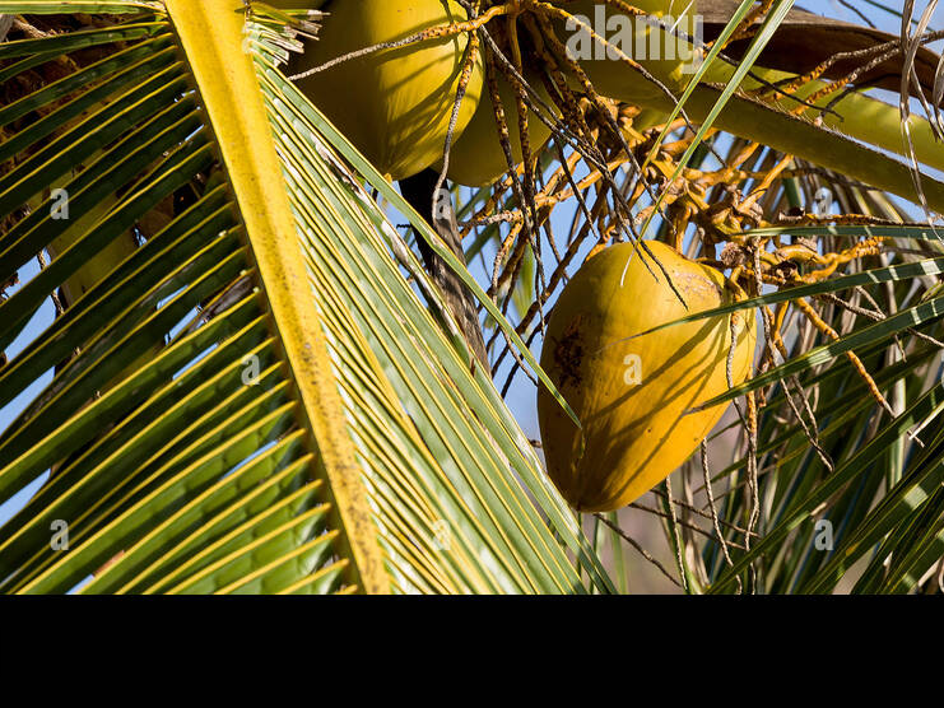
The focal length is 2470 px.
For the yellow coconut at pixel (633,372), the width is 0.17 m.
The real-world length of the yellow coconut at pixel (633,372) comes to approximately 0.24 m.
